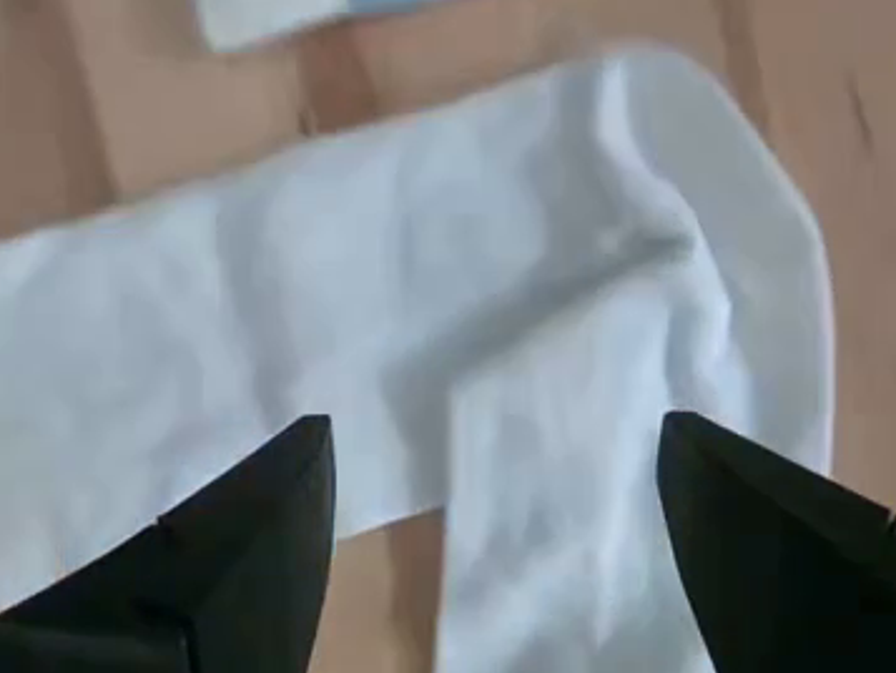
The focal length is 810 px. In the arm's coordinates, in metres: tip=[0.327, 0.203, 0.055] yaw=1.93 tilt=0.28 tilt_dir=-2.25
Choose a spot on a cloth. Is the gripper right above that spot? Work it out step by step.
Cloth: at (513, 269)
Spot straight below the gripper: (521, 364)
Gap right in the image ≈ -0.002 m
Gap up in the image ≈ 0.019 m
Image right, in the arm's axes = (cos(yaw), sin(yaw)) = (cos(1.93), sin(1.93)) = (-0.352, 0.936)
Image up, in the arm's axes = (-sin(yaw), cos(yaw)) = (-0.936, -0.352)
Move = gap right * image right + gap up * image up = -0.002 * (-0.352, 0.936) + 0.019 * (-0.936, -0.352) = (-0.017, -0.009) m
Target = tip + move = (0.327, 0.203) + (-0.017, -0.009) = (0.310, 0.194) m
Length of the move = sqrt((-0.017)^2 + (-0.009)^2) = 0.019 m
Lined up (within 0.02 m)? 0.019 < 0.02, so yes
